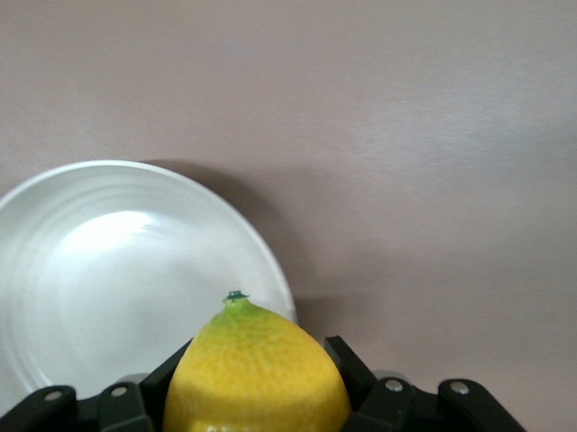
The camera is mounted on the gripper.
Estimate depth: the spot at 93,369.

232 mm.

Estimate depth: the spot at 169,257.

218 mm.

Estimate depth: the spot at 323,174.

210 mm.

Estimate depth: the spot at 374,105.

203 mm.

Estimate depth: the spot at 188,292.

221 mm.

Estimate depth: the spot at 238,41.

202 mm.

